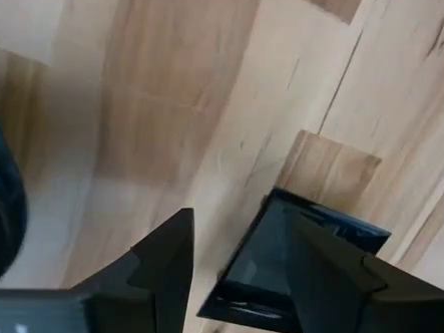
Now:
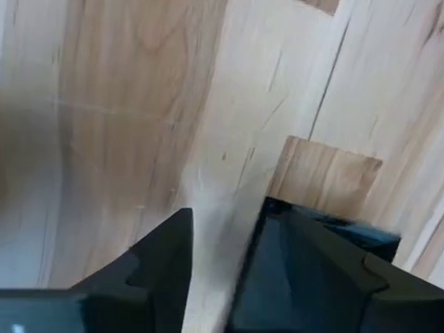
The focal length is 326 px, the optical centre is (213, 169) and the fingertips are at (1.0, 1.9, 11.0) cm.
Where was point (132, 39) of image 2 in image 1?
[172, 33]
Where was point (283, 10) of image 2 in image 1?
[306, 17]
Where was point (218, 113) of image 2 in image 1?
[241, 105]
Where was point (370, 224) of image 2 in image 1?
[364, 218]
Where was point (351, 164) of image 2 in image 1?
[353, 161]
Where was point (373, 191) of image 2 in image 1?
[370, 187]
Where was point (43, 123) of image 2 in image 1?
[87, 102]
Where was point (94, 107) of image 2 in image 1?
[133, 91]
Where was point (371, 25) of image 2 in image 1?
[381, 37]
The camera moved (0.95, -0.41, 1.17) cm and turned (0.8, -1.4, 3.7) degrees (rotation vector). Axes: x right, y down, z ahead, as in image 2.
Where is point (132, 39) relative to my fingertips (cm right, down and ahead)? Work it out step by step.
Match in image 1: (172, 33)
Lens distortion: small
Without the rotation = (172, 33) rotated by (-0.8, 1.4, -3.7) degrees = (172, 41)
Parallax in x = 172 - 132 = 40 px
Pixels from centre = 172 - 213 = -41 px
Depth = (focal length × move right - pixels from centre × move ahead) / parallax = (326 × 0.95 - (-41) × 1.17) / 40 = (309.7 - (-47.97)) / 40 = 357.67 / 40 = 8.9 cm
Right of the camera = (x - centre x) × depth / focal length = (132 - 213) × 8.9 / 326 = -2.2 cm
Down from the camera = (y - centre y) × depth / focal length = (39 - 169) × 8.9 / 326 = -3.5 cm
Offset = (right, down, depth) - fingertips = (-2.2, -3.5, 8.9) - (1.0, 1.9, 11.0) = (-3.2, -5.4, -2.1) cm
Would the fingertips close on that exact spot? no
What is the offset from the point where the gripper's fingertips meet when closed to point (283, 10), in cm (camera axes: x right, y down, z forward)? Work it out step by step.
Match in image 1: (306, 17)
Lens distortion: small
Without the rotation = (306, 17) rotated by (-0.8, 1.4, -3.7) degrees = (304, 16)
Parallax in x = 304 - 283 = 21 px
Pixels from centre = 304 - 213 = 91 px
Depth = (focal length × move right - pixels from centre × move ahead) / parallax = (326 × 0.95 - 91 × 1.17) / 21 = (309.7 - 106.47) / 21 = 203.23 / 21 = 9.7 cm
Right of the camera = (x - centre x) × depth / focal length = (283 - 213) × 9.7 / 326 = 2.1 cm
Down from the camera = (y - centre y) × depth / focal length = (10 - 169) × 9.7 / 326 = -4.7 cm
Offset = (right, down, depth) - fingertips = (2.1, -4.7, 9.7) - (1.0, 1.9, 11.0) = (1.1, -6.6, -1.3) cm
Would the fingertips close on that exact spot? no
